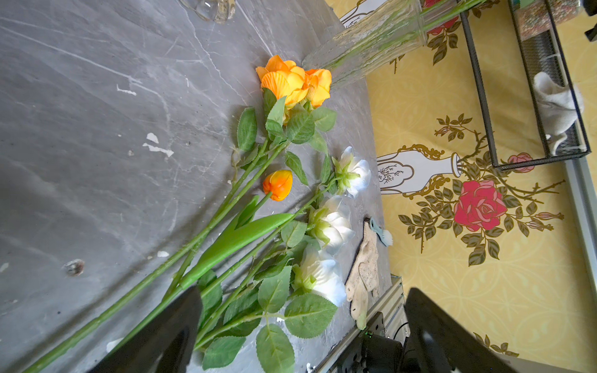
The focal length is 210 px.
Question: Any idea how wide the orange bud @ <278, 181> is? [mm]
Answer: A grasp on the orange bud @ <278, 181> requires a jaw opening of about 33 mm.

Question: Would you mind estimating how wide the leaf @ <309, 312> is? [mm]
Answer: The width across the leaf @ <309, 312> works out to 46 mm.

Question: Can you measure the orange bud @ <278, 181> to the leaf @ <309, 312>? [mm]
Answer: The 3D distance between the orange bud @ <278, 181> and the leaf @ <309, 312> comes to 144 mm.

